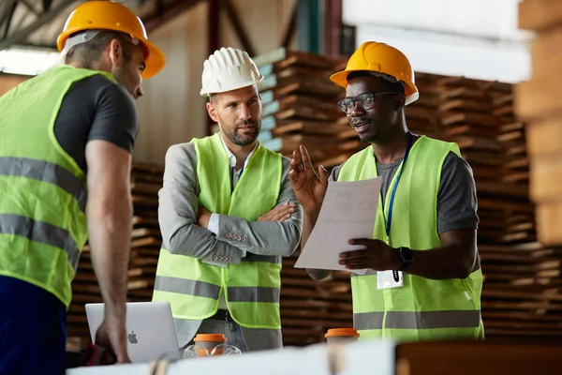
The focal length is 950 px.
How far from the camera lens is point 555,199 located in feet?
6.62

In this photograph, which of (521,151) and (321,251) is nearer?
(321,251)

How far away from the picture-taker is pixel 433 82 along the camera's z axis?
8.40m

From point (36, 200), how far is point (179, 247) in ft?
5.20

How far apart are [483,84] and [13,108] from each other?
615 centimetres

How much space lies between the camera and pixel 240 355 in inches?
94.5

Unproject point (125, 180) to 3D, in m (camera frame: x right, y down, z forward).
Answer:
(-0.48, -0.02, 2.92)

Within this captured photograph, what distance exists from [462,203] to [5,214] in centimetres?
195

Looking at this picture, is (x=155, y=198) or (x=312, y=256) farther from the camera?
(x=155, y=198)

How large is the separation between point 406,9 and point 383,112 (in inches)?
240

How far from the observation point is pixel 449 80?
8.40 m

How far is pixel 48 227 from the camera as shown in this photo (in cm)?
290

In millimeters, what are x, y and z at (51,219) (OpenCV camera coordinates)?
(-700, 99, 2902)

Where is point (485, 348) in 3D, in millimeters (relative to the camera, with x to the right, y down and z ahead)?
(411, 323, 1908)

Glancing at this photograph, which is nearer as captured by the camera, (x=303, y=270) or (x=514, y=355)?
(x=514, y=355)

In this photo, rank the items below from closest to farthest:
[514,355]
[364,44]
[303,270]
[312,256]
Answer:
[514,355] → [312,256] → [364,44] → [303,270]

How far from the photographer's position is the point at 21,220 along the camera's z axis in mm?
2881

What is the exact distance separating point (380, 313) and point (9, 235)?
1.80m

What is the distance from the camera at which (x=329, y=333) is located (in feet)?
11.2

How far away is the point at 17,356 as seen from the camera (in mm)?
2758

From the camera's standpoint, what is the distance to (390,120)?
430 centimetres

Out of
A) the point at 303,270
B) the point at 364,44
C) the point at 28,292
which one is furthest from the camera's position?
the point at 303,270

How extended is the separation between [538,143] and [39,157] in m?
1.55
